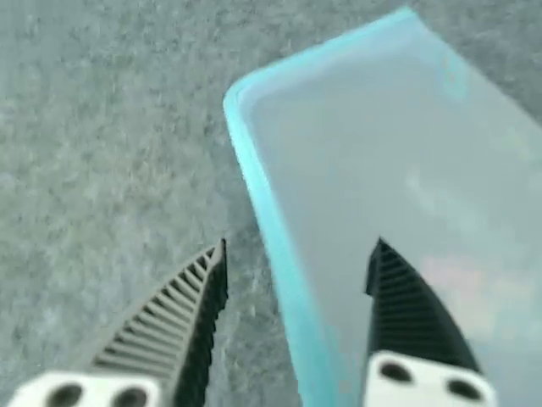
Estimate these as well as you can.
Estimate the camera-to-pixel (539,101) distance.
0.244 m.
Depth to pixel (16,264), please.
0.201 m.
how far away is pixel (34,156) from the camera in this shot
0.227 m.
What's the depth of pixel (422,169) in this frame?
0.203 m.
